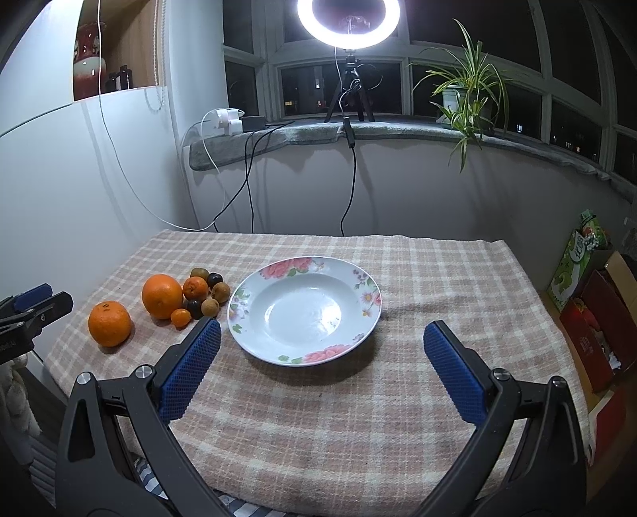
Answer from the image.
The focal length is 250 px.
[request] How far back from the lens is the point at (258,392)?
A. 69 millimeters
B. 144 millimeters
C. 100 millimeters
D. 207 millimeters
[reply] D.
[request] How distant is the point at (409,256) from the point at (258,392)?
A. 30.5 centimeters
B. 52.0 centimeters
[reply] A.
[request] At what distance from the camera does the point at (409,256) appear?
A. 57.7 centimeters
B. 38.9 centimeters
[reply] B.
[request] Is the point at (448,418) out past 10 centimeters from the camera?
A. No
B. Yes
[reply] B.
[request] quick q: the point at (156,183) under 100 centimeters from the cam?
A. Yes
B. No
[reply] A.
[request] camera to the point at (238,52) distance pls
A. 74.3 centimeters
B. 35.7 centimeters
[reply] A.
